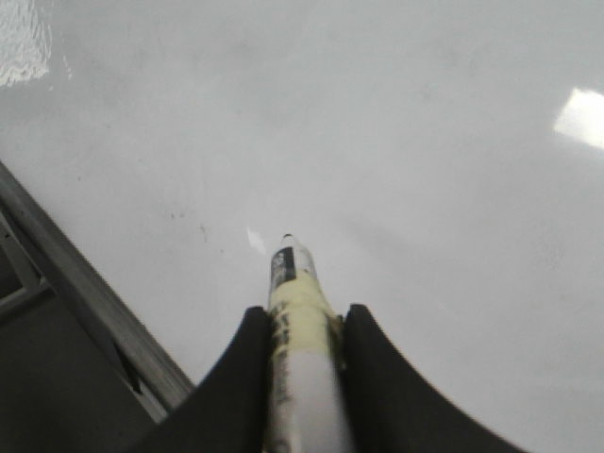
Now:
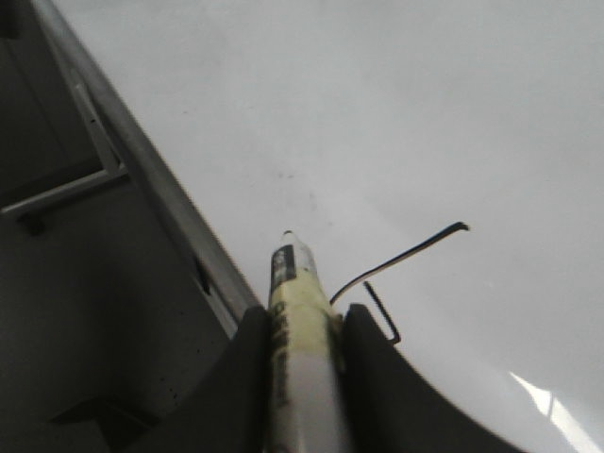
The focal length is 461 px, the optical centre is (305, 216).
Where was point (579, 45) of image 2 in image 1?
[395, 63]
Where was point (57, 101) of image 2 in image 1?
out of view
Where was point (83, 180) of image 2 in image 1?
[0, 302]
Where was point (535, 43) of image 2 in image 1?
[362, 67]
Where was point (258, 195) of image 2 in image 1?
[153, 239]
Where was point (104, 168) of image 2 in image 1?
[23, 286]
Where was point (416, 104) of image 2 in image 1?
[280, 131]
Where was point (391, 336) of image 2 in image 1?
hidden
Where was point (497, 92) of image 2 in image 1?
[341, 109]
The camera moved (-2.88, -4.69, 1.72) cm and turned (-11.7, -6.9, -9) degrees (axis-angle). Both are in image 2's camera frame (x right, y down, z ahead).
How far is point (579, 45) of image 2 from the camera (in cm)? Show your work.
In image 1: (395, 63)
Lens distortion: small
Corrected for the turn = (395, 63) rotated by (11.7, 6.9, 9) degrees = (500, -35)
Disparity in y = -35 - 45 = -80 px
Pixels from centre = -35 - 216 = -251 px
Depth = (focal length * move down - pixels from centre * move ahead) / disparity = (461 * (-4.69) - (-251) * 1.72) / (-80) = (-2162.09 - (-431.72)) / (-80) = -1730.37 / (-80) = 21.6 cm
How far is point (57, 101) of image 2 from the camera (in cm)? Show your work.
In image 1: out of view, so can't triangulate
Depth by eye ~ 104.6 cm
